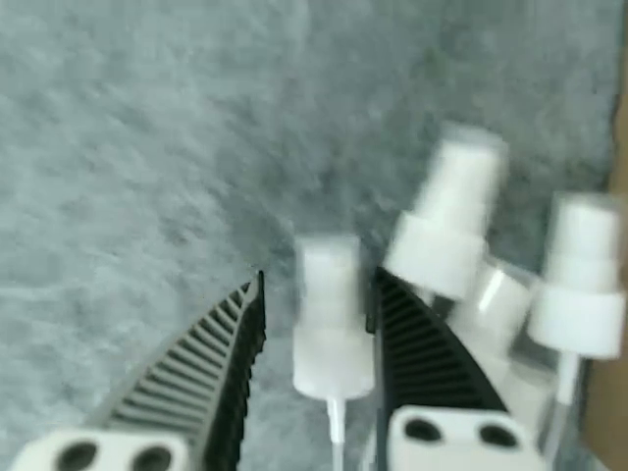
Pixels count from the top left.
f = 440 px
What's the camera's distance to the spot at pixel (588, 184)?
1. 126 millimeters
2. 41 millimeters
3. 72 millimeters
1.

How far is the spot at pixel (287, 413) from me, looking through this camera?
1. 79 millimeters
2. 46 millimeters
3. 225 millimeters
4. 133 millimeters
4.

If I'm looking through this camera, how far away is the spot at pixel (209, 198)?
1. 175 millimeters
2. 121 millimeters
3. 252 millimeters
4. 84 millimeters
2.

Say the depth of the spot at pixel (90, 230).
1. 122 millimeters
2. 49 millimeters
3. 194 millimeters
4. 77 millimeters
1.

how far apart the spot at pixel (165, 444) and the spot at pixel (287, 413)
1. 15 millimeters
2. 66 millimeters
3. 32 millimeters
2.

